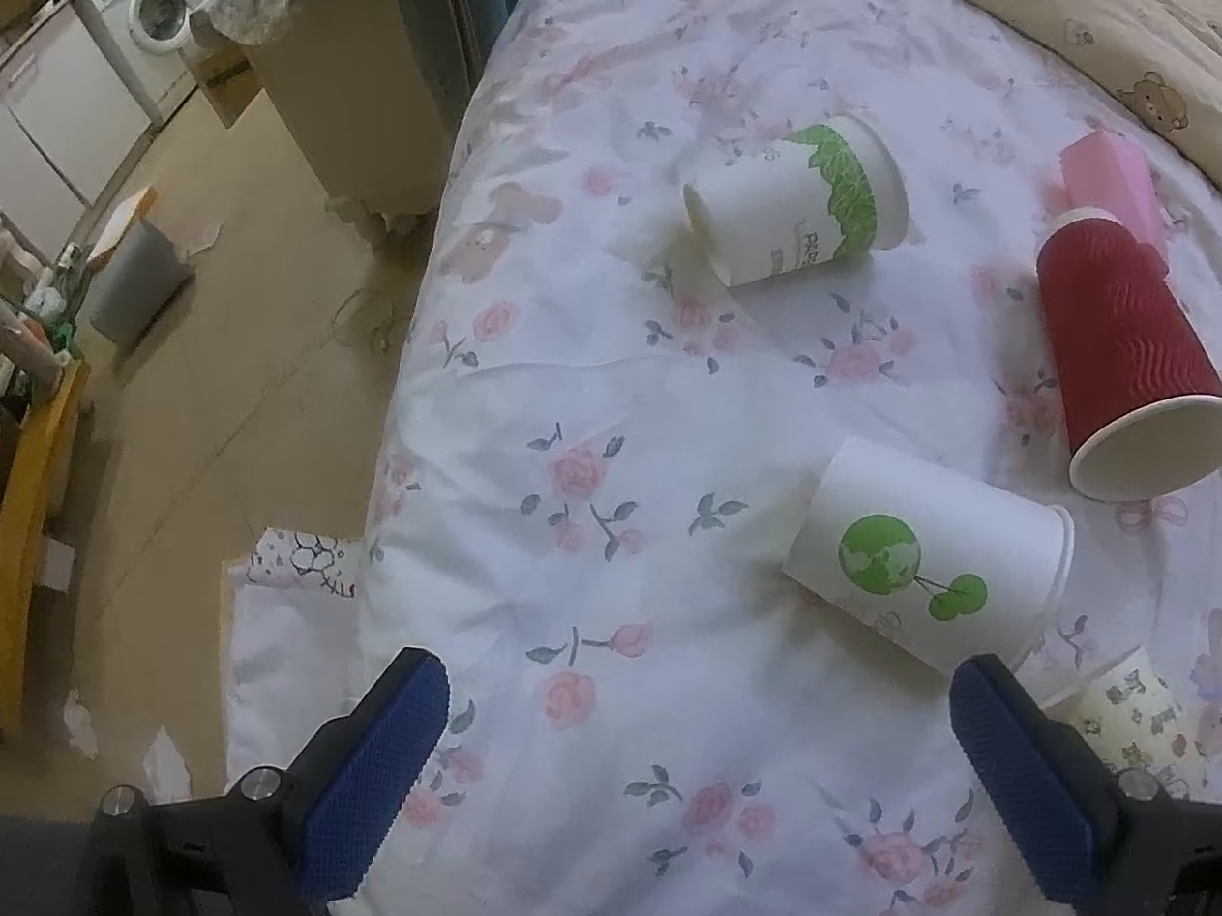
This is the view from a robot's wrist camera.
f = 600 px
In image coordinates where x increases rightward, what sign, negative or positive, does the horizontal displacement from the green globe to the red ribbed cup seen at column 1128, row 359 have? Positive.
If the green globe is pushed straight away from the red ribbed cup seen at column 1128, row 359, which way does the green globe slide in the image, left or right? Left.
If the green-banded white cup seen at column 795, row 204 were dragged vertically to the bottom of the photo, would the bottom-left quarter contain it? No.
